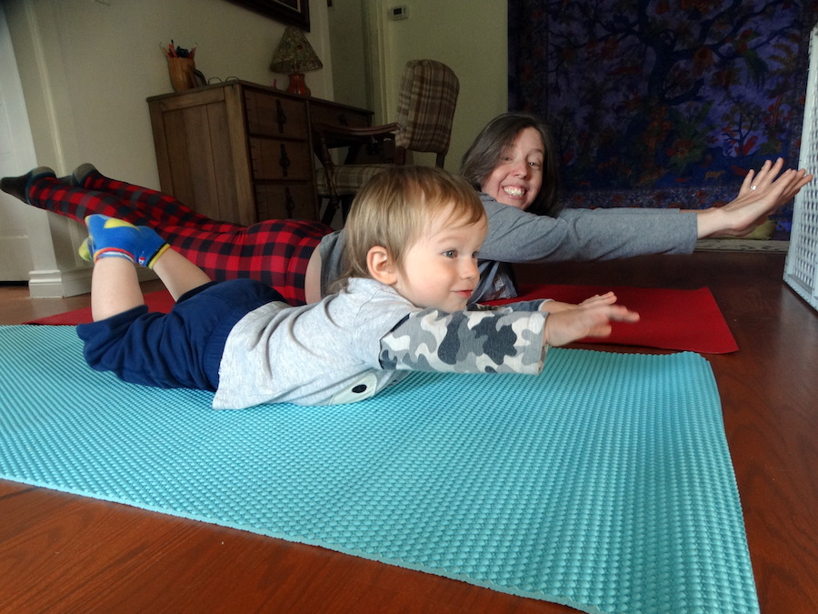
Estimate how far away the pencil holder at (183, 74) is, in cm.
225.8
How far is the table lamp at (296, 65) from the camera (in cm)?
278.7
